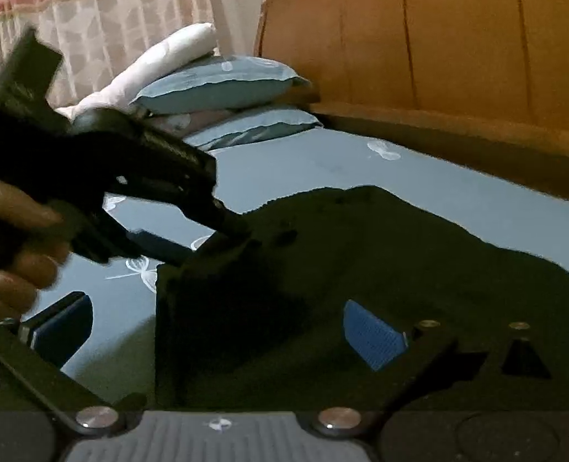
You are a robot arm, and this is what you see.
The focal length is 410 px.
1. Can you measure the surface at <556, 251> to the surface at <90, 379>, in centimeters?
36.0 centimeters.
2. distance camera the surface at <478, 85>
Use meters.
0.477 meters.
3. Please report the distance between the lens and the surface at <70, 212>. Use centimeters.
19.7 centimeters.
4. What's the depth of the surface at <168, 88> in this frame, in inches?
36.5 inches.
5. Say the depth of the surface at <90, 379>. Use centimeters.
23.6 centimeters.
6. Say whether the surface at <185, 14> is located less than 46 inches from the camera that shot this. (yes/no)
No.
